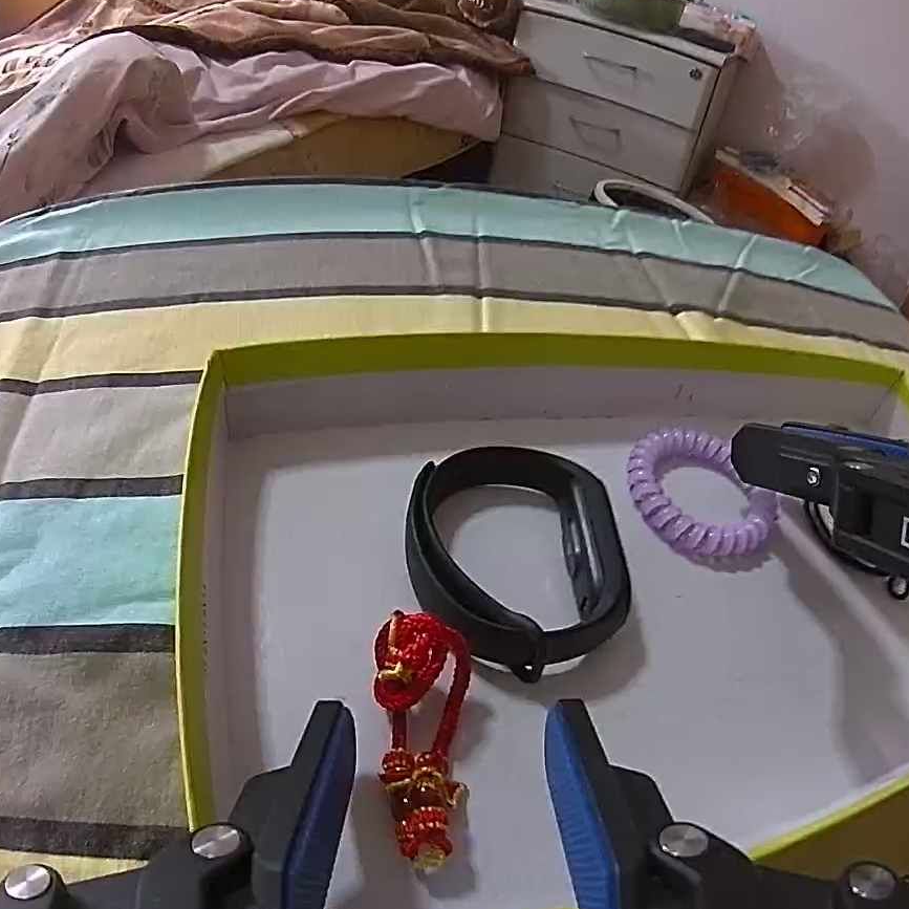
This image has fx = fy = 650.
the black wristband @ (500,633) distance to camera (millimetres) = 142
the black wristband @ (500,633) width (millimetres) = 53
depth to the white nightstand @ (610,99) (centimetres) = 95
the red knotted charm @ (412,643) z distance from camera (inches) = 5
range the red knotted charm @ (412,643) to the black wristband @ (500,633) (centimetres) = 2
